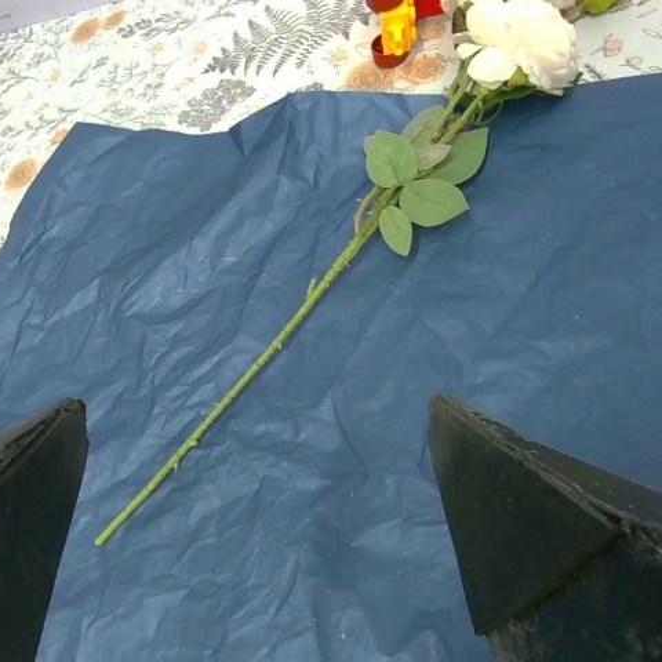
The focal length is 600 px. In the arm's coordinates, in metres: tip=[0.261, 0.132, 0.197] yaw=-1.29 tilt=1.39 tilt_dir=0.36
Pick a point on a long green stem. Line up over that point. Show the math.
Long green stem: at (280, 339)
Going straight down, the gripper lands at: (415, 535)
Error right in the image ≈ -0.066 m
Error up in the image ≈ 0.121 m
Image right, in the arm's axes = (cos(yaw), sin(yaw)) = (cos(-1.29), sin(-1.29)) = (0.277, -0.961)
Image up, in the arm's axes = (-sin(yaw), cos(yaw)) = (0.961, 0.277)
Move = error right × image right + error up × image up = -0.066 × (0.277, -0.961) + 0.121 × (0.961, 0.277) = (0.098, 0.097) m
Target = tip + move = (0.261, 0.132) + (0.098, 0.097) = (0.359, 0.229) m
Distance to move = √(0.098² + 0.097²) = 0.138 m
Lined up before moving (within 0.02 m)? 0.138 ≥ 0.02, so no
